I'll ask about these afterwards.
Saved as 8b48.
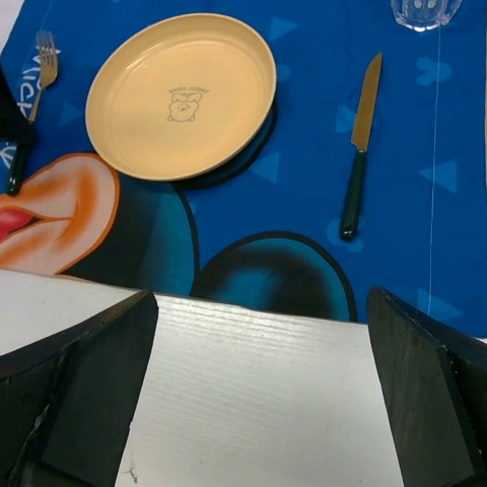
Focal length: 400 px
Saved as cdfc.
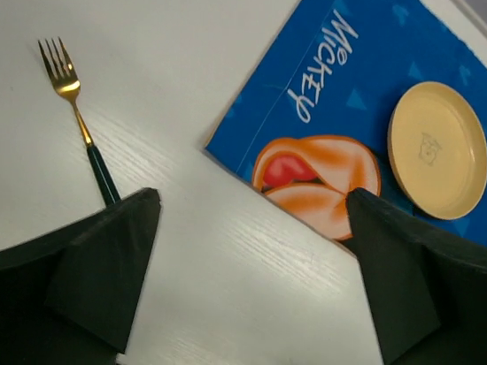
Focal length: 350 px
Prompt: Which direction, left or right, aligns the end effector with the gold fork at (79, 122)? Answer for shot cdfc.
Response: Left.

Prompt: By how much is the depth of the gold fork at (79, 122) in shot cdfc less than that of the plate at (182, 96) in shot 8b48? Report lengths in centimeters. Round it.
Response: 8 cm.

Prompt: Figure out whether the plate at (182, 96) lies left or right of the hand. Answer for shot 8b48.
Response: Left.

